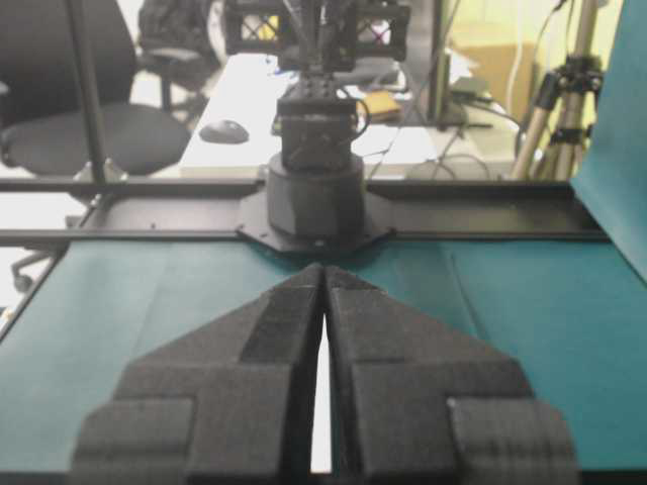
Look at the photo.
[request] what is distance of the point at x=579, y=199 to the camera
(Unit: millimeters) Format: JSON
[reply] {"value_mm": 818}
[request] what is distance of the point at x=553, y=212 to the camera
(Unit: millimeters) Format: JSON
[reply] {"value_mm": 794}
[request] what is distance of the point at x=72, y=215 to the camera
(Unit: millimeters) Format: JSON
[reply] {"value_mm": 817}
[request] what is distance of the point at x=161, y=247 to the camera
(Unit: millimeters) Format: JSON
[reply] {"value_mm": 701}
[request] what is distance of the point at x=198, y=452 to the camera
(Unit: millimeters) Format: JSON
[reply] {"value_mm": 78}
[request] what is distance of the point at x=144, y=201 to the camera
(Unit: millimeters) Format: JSON
[reply] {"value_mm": 806}
